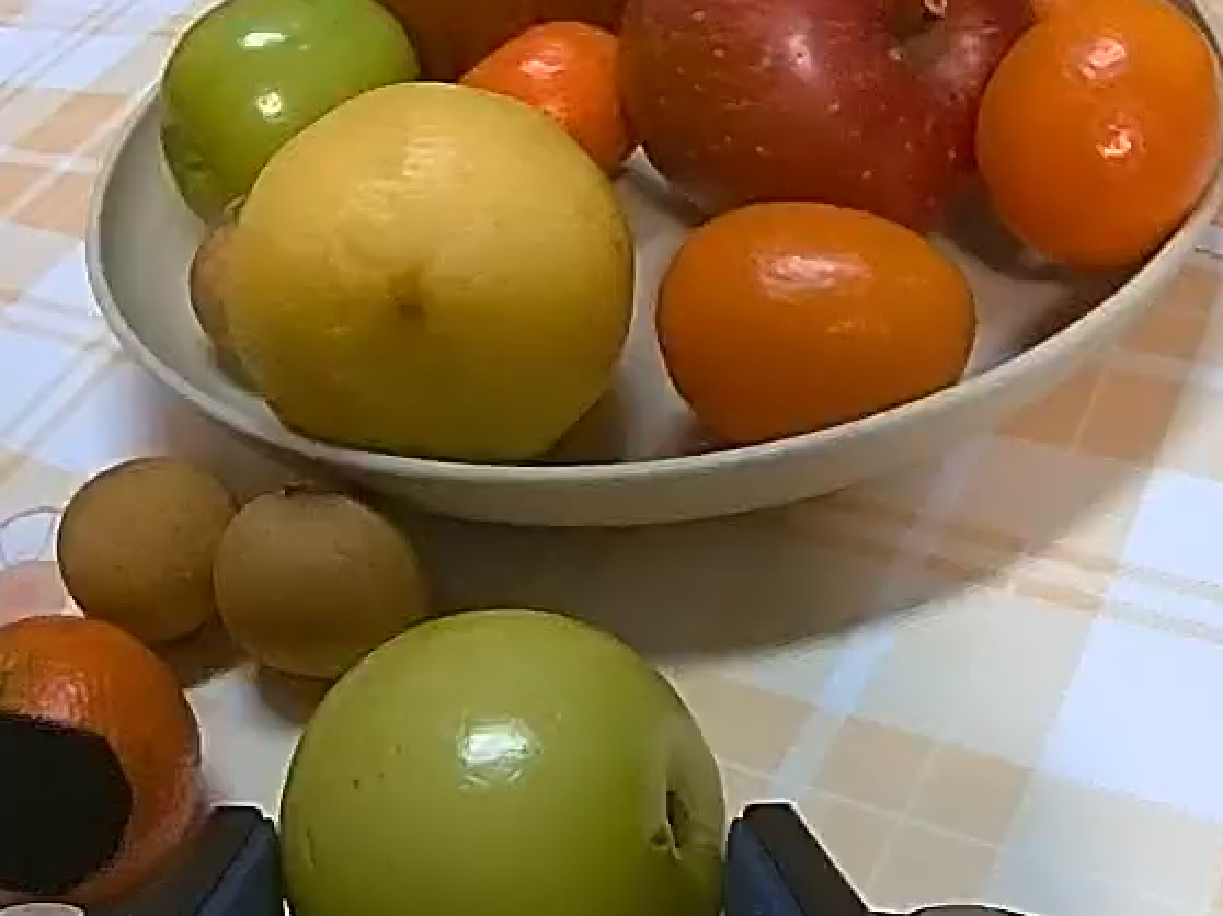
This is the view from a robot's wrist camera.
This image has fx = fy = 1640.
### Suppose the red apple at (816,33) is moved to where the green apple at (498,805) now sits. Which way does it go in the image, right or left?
Left

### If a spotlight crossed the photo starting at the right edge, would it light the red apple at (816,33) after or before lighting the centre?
Before

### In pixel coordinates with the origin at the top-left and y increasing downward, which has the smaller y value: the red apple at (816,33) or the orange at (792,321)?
The red apple

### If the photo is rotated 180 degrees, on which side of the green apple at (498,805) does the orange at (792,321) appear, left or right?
Left

